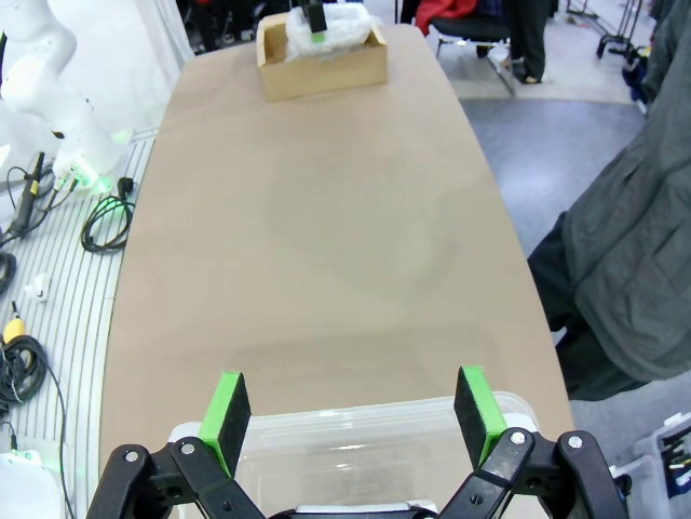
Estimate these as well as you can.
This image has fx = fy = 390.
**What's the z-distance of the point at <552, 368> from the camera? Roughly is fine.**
That's 42 centimeters.

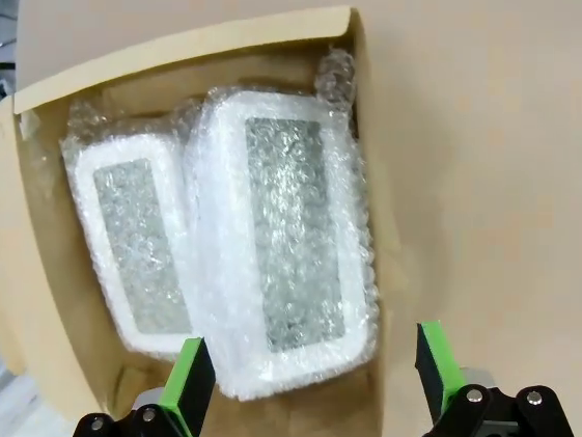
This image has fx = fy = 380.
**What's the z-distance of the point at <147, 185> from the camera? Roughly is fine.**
That's 19 centimeters.

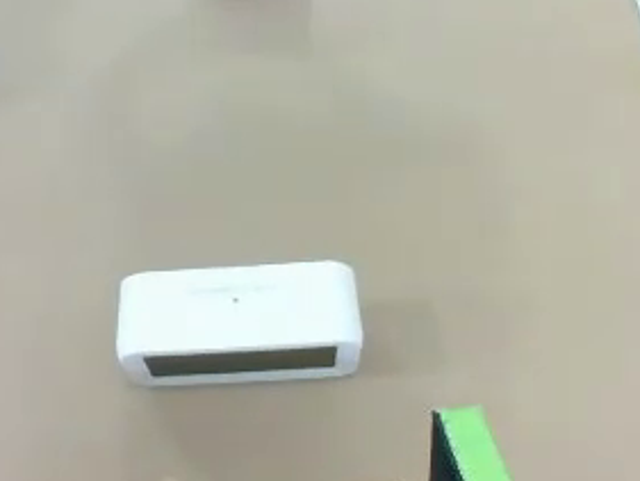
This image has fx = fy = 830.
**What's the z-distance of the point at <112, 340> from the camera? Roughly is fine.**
That's 51 centimeters.

